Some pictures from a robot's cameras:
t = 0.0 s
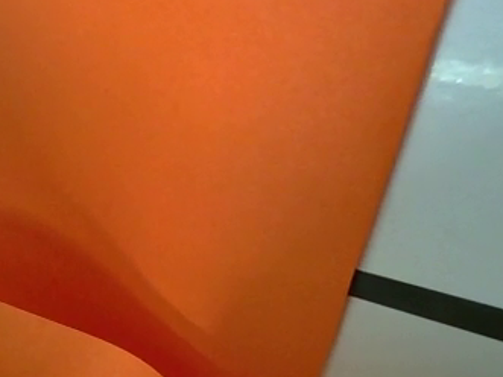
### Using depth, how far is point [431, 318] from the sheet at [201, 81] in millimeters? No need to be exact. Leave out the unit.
45

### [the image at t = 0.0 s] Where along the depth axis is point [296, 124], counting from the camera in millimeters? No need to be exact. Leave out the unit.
82

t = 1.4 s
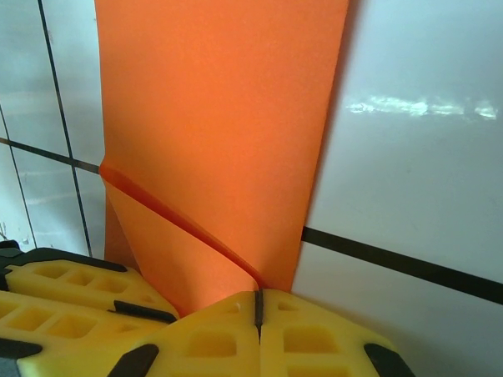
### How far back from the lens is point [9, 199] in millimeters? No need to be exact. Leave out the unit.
261

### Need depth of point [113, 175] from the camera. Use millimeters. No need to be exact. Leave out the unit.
135

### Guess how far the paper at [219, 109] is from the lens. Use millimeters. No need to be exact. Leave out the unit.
87

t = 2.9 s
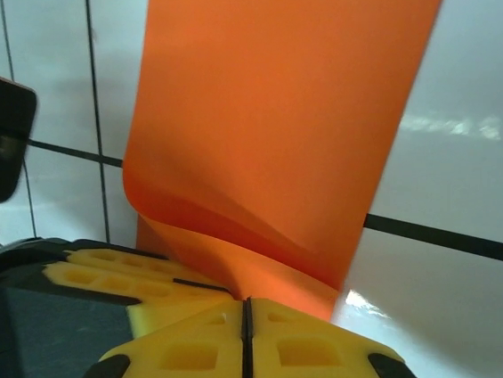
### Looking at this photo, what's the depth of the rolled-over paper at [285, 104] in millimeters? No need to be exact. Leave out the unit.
102

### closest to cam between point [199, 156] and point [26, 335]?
point [26, 335]

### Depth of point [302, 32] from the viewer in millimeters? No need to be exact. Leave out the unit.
94

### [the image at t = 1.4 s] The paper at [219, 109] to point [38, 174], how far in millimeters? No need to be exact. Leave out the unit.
165

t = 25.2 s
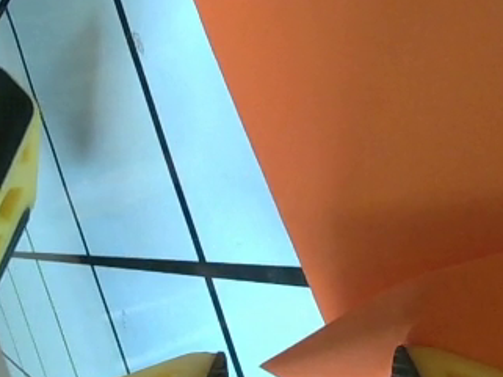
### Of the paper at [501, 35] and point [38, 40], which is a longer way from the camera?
point [38, 40]

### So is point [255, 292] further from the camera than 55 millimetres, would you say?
Yes.

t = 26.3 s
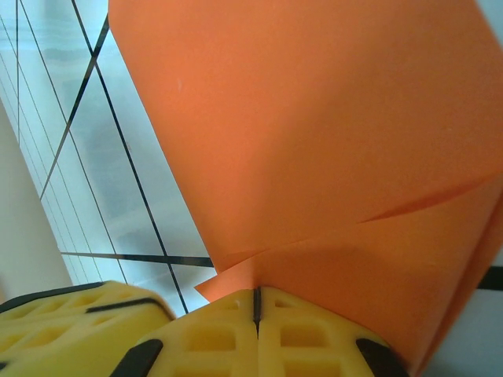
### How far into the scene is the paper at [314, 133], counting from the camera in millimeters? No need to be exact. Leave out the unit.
63

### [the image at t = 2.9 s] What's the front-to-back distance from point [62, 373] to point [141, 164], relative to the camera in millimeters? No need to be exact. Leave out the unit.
53

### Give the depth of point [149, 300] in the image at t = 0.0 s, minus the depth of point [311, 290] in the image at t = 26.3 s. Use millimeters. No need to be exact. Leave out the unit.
27

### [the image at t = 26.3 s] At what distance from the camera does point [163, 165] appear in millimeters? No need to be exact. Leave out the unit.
121

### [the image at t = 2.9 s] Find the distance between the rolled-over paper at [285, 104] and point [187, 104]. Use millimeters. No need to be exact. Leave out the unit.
41

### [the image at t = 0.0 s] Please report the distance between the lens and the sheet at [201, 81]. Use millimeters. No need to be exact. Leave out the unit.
89

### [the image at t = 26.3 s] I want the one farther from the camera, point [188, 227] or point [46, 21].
point [46, 21]

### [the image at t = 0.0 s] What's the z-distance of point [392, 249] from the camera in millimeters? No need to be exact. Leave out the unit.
78

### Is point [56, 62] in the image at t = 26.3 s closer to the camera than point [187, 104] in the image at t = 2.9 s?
No.

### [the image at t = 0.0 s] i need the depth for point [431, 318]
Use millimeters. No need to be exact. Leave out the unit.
77

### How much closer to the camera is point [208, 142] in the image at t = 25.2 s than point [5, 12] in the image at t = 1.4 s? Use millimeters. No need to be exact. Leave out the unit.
35

